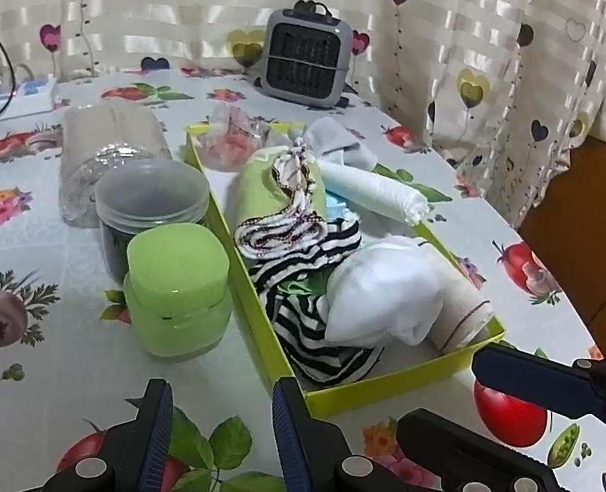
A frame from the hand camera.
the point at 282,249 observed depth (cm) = 24.3
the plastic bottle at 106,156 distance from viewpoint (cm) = 24.5
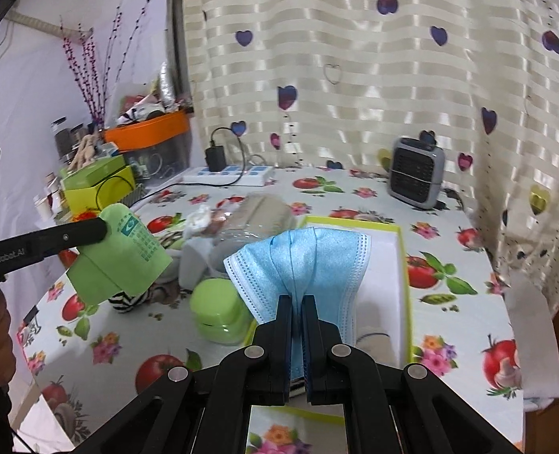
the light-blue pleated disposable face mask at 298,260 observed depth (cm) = 13.2
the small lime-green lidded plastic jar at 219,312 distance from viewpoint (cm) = 21.1
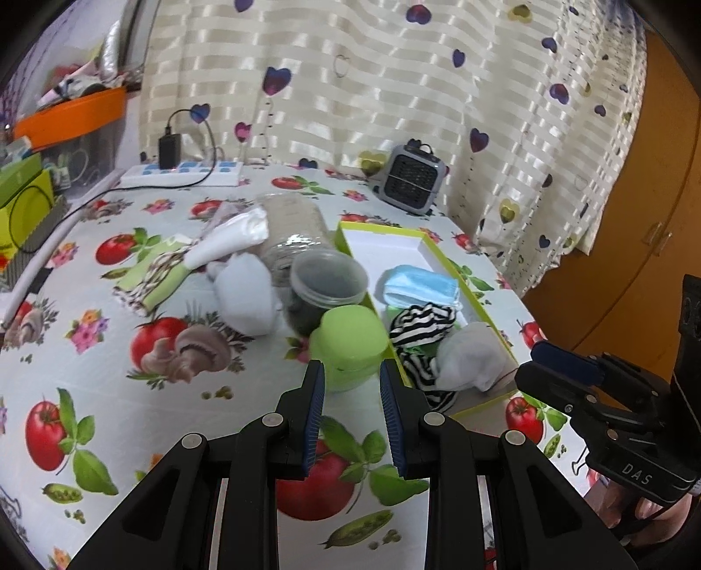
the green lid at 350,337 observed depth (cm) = 19.3
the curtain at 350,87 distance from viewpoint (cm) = 44.9
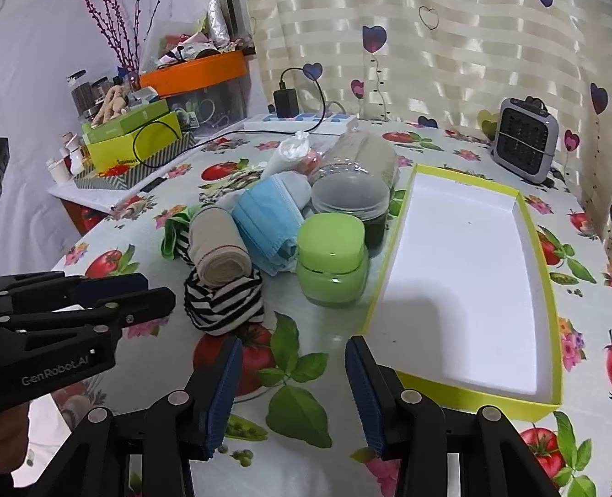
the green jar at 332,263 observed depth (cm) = 19.1
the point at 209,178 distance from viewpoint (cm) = 44.8
